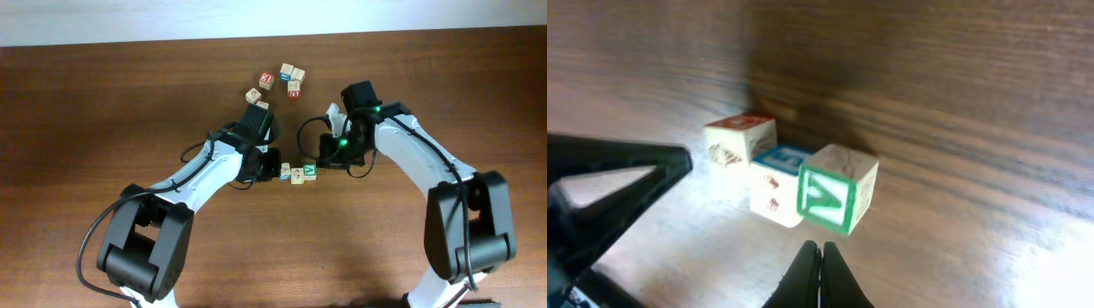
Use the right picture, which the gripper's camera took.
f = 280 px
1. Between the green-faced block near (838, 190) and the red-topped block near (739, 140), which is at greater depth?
The red-topped block
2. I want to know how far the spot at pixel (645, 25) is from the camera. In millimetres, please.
Around 196mm
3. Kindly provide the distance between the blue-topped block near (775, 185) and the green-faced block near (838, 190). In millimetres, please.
Around 35mm
